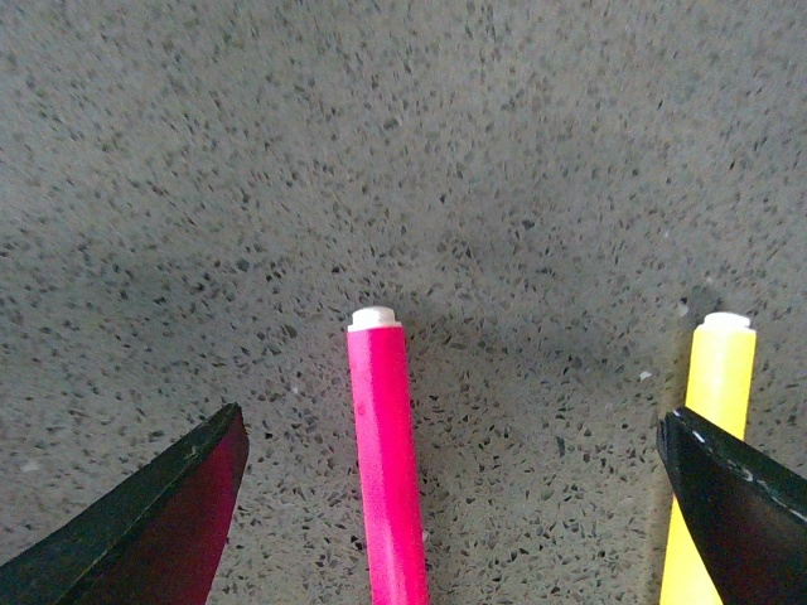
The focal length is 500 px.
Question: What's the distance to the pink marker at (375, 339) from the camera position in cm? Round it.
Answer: 12cm.

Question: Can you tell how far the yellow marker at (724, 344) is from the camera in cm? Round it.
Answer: Its depth is about 13cm.

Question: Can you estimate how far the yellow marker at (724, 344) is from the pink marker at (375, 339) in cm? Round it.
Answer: They're about 9cm apart.

